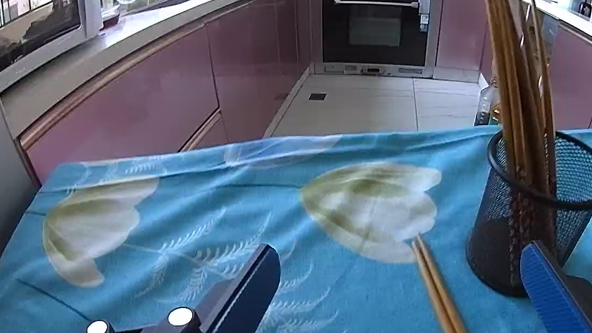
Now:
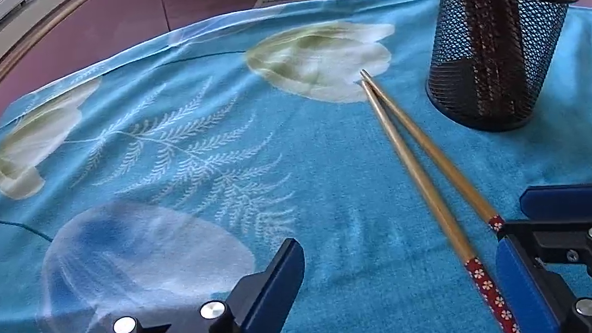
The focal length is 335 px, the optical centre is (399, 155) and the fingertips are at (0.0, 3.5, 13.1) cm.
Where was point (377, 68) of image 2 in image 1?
[423, 224]
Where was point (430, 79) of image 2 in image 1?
[471, 243]
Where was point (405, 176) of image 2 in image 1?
out of view
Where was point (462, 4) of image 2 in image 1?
[507, 186]
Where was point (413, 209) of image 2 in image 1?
out of view
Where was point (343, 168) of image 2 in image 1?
[390, 330]
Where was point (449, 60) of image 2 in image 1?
[490, 222]
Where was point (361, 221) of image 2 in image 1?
out of view
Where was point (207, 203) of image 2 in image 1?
out of view
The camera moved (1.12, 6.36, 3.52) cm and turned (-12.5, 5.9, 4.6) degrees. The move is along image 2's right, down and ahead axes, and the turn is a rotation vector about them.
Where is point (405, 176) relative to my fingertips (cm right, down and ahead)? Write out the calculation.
Same point in image 1: out of view, so can't triangulate
Depth by eye ≈ 18.2 cm
Right of the camera = (x - centre x) · depth / focal length = (405 - 399) · 18.2 / 335 = 0.3 cm
Down from the camera = (y - centre y) · depth / focal length = (176 - 155) · 18.2 / 335 = 1.1 cm
From the fingertips = (right, down, depth) - fingertips = (0.3, 1.1, 18.2) - (0.0, 3.5, 13.1) = (0.3, -2.4, 5.1) cm
Is that point where the fingertips would close? no
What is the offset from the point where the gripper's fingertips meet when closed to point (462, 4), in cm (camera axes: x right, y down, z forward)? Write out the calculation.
Same point in image 1: (507, 186)
Lens distortion: too large to triangulate
Depth by eye ≈ 17.0 cm
Right of the camera ≈ 3.5 cm
Down from the camera ≈ -8.4 cm
From the fingertips = (right, down, depth) - fingertips = (3.5, -8.4, 17.0) - (0.0, 3.5, 13.1) = (3.5, -11.9, 3.9) cm
Is that point where the fingertips would close? no
